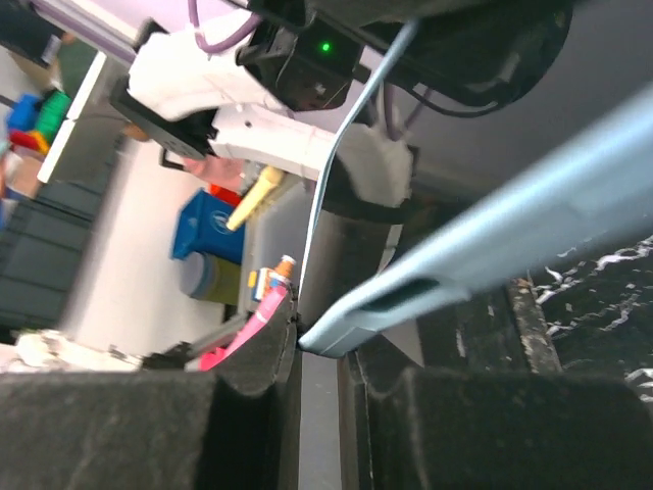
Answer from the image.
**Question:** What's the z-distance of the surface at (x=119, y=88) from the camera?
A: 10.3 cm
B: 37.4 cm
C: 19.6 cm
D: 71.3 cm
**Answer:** B

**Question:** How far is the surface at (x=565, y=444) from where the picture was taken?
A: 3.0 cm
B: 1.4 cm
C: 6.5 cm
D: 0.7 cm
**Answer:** A

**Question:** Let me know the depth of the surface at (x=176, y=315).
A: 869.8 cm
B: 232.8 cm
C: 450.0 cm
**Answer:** B

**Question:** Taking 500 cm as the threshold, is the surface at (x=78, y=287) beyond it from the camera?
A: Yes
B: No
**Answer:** B

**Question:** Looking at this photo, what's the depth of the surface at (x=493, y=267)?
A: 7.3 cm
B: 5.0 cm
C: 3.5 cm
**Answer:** B

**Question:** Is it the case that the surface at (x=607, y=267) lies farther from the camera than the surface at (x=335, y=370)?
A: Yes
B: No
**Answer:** B

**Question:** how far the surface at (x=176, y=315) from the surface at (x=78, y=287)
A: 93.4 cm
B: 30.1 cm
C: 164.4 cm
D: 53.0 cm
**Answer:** D

